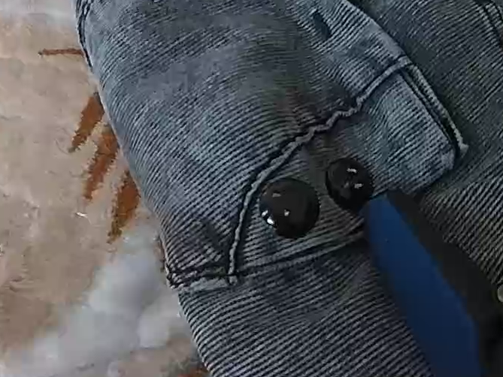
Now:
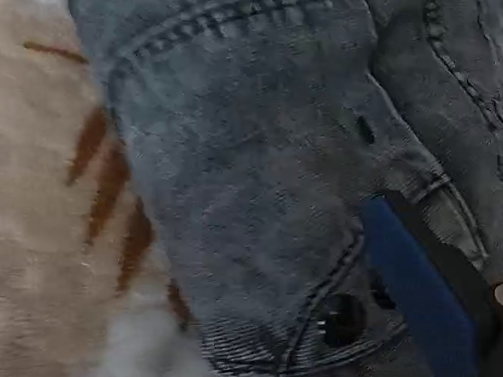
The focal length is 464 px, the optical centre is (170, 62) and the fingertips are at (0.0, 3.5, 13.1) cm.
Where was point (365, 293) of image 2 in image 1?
[318, 185]
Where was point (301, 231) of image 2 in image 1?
[233, 115]
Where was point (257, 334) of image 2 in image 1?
[201, 231]
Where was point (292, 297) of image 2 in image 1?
[228, 182]
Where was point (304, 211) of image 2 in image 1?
[238, 95]
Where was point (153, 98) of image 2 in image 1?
[99, 25]
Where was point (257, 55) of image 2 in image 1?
out of view
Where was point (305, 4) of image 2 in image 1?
out of view
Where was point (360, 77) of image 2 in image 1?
out of view
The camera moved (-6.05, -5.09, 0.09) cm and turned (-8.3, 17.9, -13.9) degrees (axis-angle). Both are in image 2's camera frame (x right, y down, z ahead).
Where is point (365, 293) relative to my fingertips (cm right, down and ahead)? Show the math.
In image 1: (318, 185)
Lens distortion: too large to triangulate
Depth by eye ≈ 11.2 cm
Right of the camera ≈ 5.5 cm
Down from the camera ≈ 6.6 cm
From the fingertips = (right, down, depth) - fingertips = (5.5, 6.6, 11.2) - (0.0, 3.5, 13.1) = (5.5, 3.1, -1.9) cm
Would closing now pinch that exact spot? no
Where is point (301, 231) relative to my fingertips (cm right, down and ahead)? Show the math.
In image 1: (233, 115)
Lens distortion: noticeable, but triangulation still works here
Corrected for the turn = (233, 115) rotated by (8.3, -17.9, 13.9) degrees = (82, 44)
Shift in x = 82 - 301 = -219 px
Pixels from centre = 82 - 170 = -88 px
Depth = (focal length · move right - pixels from centre · move ahead) / shift = (464 · (-6.05) - (-88) · 0.09) / (-219) = (-2807.2 - (-7.92)) / (-219) = -2799.28 / (-219) = 12.8 cm
Right of the camera ≈ 3.9 cm
Down from the camera ≈ 5.1 cm
From the fingertips = (right, down, depth) - fingertips = (3.9, 5.1, 12.8) - (0.0, 3.5, 13.1) = (3.9, 1.6, -0.3) cm
Would closing now pinch that exact spot? maybe
